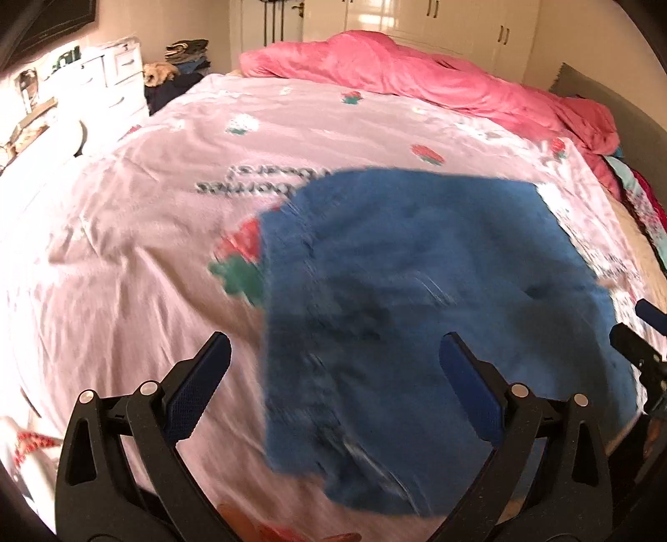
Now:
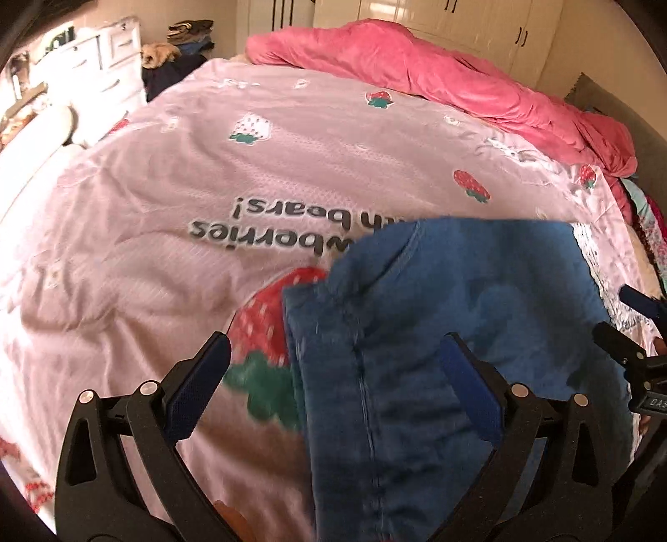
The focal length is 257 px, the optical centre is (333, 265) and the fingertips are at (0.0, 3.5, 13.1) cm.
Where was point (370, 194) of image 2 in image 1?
[332, 159]
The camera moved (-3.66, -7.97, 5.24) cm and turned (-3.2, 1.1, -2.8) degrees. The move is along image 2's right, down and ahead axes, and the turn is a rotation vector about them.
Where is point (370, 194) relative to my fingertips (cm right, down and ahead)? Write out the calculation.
In image 1: (332, 159)
Lens distortion: too large to triangulate
Estimated depth ≈ 24.5 cm
Right of the camera ≈ 3.7 cm
Down from the camera ≈ -7.1 cm
From the fingertips = (right, down, depth) - fingertips = (3.7, -7.1, 24.5) - (0.0, 3.5, 13.1) = (3.7, -10.6, 11.4) cm
Would closing now pinch that exact spot? no
